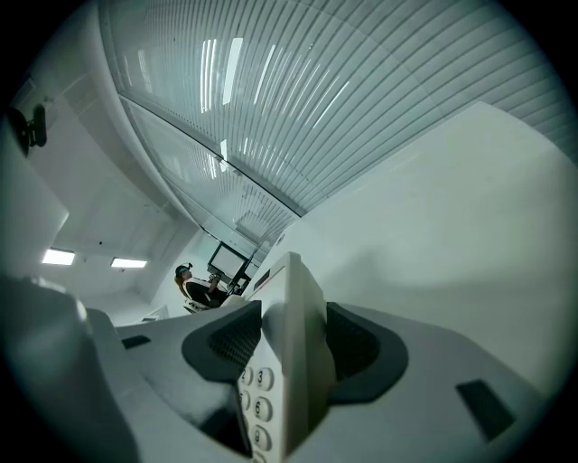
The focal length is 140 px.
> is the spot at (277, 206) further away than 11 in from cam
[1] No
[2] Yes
2
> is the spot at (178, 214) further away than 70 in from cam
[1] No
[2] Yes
2
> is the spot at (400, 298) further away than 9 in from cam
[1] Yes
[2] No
2
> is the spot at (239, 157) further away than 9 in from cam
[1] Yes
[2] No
1
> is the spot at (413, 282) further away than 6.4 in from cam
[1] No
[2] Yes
1
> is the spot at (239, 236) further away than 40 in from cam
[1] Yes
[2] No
1
